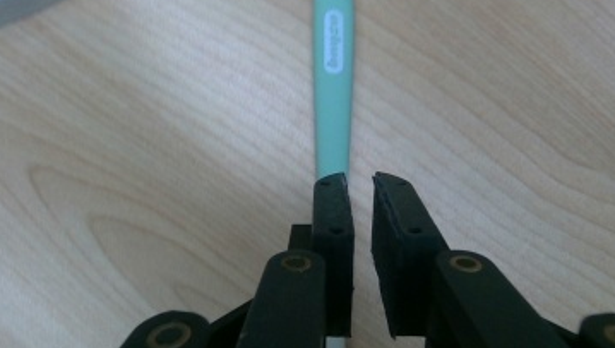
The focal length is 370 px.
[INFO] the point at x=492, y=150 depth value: 138mm.
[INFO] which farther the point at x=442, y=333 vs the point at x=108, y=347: The point at x=108, y=347.
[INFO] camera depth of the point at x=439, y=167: 138mm.
